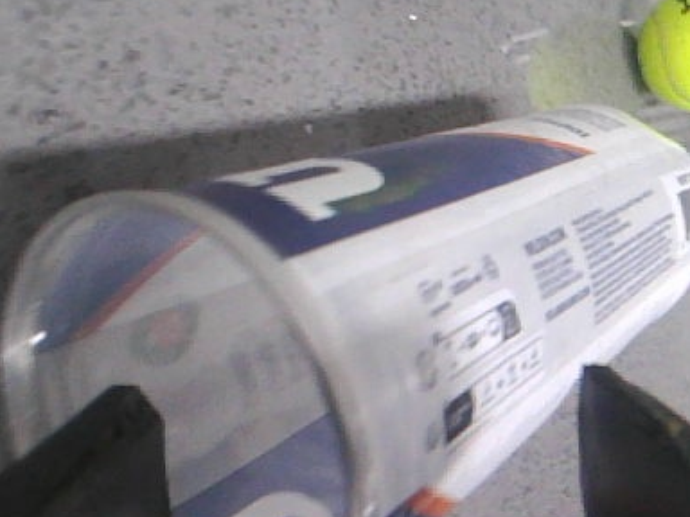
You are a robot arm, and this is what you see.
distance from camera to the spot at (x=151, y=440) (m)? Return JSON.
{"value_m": 0.110}
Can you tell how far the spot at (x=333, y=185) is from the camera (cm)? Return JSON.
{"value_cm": 14.1}
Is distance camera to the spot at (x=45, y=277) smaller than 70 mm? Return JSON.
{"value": false}
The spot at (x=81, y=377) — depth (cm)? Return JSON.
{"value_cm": 16.1}
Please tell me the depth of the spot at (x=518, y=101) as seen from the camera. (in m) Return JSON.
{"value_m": 0.330}
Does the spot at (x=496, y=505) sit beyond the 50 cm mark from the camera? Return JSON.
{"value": false}
